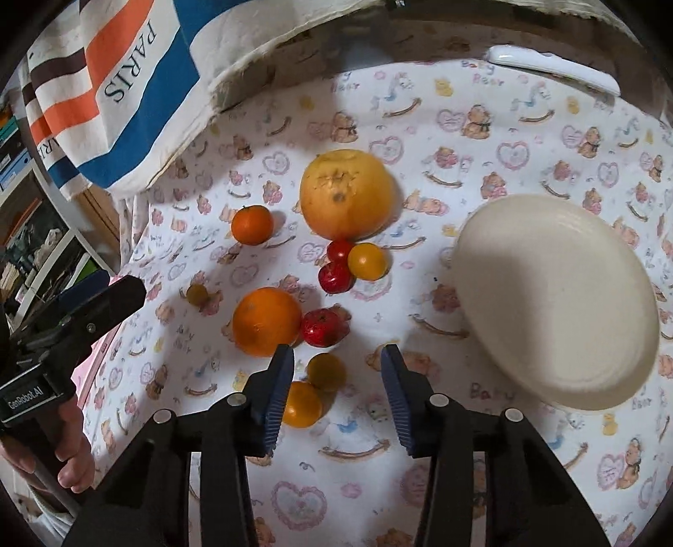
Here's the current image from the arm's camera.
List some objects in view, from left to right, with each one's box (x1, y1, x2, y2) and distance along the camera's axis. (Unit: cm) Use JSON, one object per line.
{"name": "orange", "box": [231, 205, 274, 246], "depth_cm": 26.2}
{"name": "orange", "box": [232, 287, 302, 357], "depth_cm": 16.0}
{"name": "orange", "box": [282, 381, 322, 428], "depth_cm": 13.0}
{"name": "orange", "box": [300, 149, 396, 241], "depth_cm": 19.4}
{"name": "red small fruit", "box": [302, 308, 348, 348], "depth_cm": 16.5}
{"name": "orange", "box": [306, 353, 347, 392], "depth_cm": 14.6}
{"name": "red small fruit", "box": [318, 261, 355, 294], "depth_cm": 19.6}
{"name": "red small fruit", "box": [326, 240, 355, 262], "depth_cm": 21.2}
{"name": "orange", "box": [347, 242, 389, 281], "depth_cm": 19.2}

